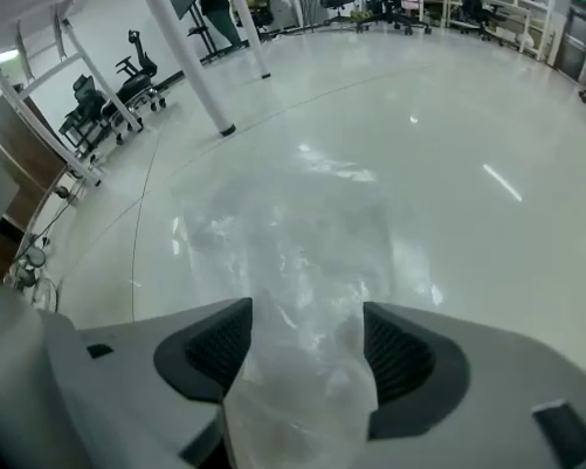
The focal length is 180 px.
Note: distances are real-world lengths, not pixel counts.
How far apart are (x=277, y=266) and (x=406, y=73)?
19.18 inches

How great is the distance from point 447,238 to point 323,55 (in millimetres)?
729

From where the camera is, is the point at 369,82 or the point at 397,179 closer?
the point at 397,179

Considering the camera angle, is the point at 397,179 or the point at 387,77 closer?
the point at 397,179

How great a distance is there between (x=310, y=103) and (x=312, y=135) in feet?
0.354

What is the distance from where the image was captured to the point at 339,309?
0.115 m

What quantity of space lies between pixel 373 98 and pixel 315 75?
0.717 ft

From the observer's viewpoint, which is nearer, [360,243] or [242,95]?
[360,243]

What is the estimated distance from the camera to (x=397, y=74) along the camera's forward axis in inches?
10.24

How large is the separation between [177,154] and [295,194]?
0.297 metres

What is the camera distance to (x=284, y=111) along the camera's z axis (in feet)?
0.867

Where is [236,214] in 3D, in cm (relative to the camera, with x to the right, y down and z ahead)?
(-5.9, -2.0, 17.9)

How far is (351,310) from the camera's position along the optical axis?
11.2 cm

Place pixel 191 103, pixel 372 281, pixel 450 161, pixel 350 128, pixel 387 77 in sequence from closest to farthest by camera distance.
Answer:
pixel 372 281 → pixel 450 161 → pixel 350 128 → pixel 387 77 → pixel 191 103

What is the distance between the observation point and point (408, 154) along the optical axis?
15.4 centimetres

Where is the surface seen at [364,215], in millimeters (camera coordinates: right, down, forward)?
(60, -15, 140)

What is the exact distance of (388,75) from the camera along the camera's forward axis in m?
0.262

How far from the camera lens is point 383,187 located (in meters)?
0.146

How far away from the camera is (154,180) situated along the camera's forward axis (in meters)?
0.282

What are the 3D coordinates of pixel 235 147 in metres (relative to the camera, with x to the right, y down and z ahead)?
(-0.089, -0.130, 0.245)

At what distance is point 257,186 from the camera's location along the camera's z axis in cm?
19.0

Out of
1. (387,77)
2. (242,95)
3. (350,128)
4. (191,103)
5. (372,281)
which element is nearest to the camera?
(372,281)

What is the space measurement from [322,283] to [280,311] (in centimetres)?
3.7
